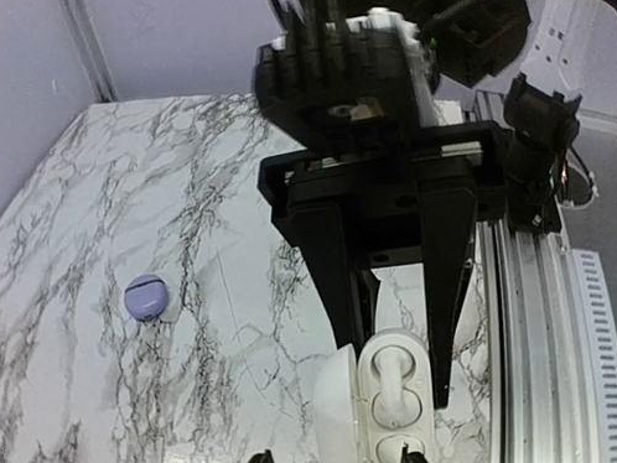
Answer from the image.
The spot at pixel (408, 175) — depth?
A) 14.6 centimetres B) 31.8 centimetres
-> A
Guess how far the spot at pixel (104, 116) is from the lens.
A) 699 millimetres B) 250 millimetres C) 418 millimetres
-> A
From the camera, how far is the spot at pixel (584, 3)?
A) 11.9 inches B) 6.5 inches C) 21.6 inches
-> A
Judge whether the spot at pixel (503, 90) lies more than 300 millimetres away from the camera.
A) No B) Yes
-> B
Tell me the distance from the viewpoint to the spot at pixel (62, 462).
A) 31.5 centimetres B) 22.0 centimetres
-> A
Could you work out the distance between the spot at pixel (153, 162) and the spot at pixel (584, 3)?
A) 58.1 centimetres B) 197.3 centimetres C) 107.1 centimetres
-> A
